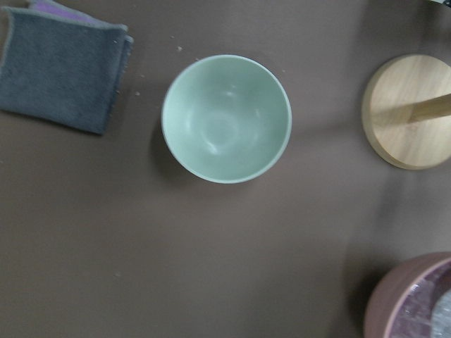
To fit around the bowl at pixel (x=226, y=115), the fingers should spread 135 mm.
